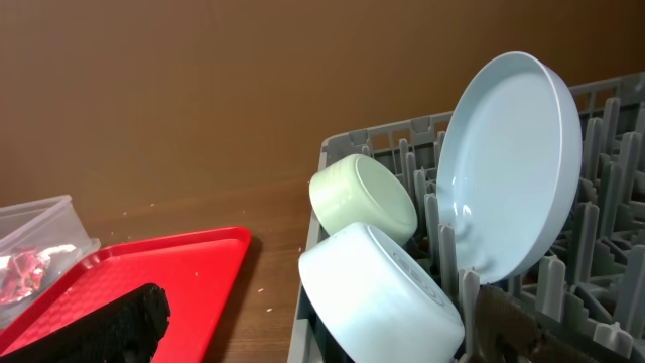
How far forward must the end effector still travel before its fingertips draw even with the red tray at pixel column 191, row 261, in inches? 12.0 inches
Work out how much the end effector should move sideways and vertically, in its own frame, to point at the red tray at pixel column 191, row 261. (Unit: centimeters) Left: 18.5 centimeters, down: 22.8 centimeters
